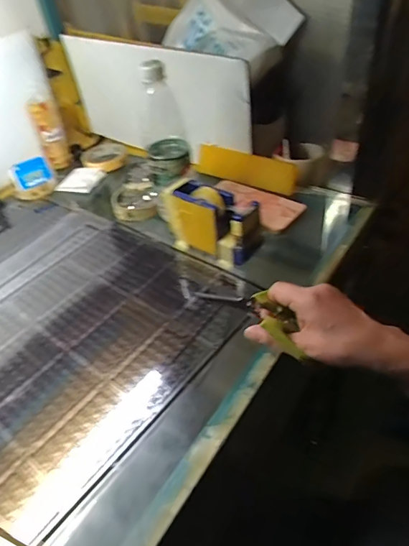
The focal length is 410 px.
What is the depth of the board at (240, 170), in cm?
71.4
